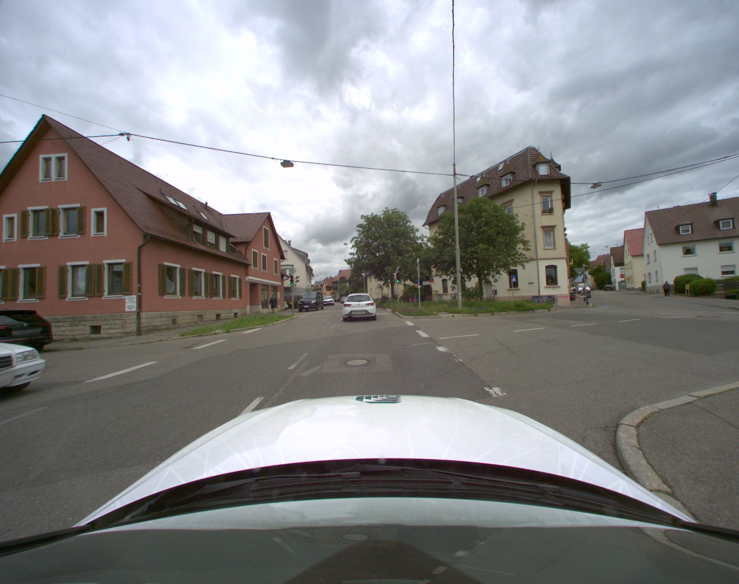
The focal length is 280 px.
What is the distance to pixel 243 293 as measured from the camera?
22.0 m

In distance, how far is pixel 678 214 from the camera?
38.6 meters

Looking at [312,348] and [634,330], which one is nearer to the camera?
[312,348]

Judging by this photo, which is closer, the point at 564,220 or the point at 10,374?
the point at 10,374

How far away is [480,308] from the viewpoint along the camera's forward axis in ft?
53.8

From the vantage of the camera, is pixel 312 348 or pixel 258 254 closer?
pixel 312 348

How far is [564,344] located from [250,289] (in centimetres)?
2380

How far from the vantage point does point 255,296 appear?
2464 centimetres

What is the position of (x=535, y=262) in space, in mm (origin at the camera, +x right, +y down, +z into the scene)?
(15096, -2603, 25995)

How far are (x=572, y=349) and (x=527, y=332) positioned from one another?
2.63 metres

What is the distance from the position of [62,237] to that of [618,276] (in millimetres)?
99380

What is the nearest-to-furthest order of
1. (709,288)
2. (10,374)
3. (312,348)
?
(10,374)
(312,348)
(709,288)

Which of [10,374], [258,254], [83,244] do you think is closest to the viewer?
[10,374]

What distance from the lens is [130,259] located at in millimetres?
12695

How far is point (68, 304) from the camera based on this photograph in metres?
12.9

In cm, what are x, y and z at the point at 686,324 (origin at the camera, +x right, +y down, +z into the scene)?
(1128, 121, 999)

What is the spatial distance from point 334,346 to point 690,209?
182 ft

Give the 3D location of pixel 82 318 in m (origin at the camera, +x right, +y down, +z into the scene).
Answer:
(-13.46, 1.27, 12.75)

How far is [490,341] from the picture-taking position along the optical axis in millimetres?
7641

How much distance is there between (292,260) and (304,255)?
397cm

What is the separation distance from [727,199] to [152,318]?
63317mm

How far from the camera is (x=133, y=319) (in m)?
12.6

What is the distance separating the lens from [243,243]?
2236cm
